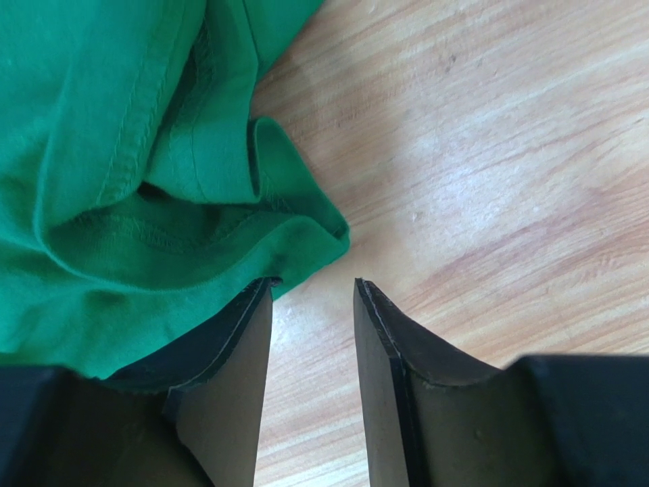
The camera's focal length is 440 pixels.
1. Find the depth of pixel 470,259.
6.2 inches.
2. How much distance separates the camera from pixel 303,104?
5.7 inches.
3. What is the distance between the camera and pixel 645,274?
6.0 inches.
4. How much farther away does pixel 307,368 sit than pixel 256,250?
1.2 inches.
5. Tell me the distance between the camera and pixel 199,400.
2.5 inches.
6. Distance of pixel 199,400 relative to pixel 307,368?
4.6 inches.
7. How far is pixel 378,80 from where the picture was taken?
5.6 inches.
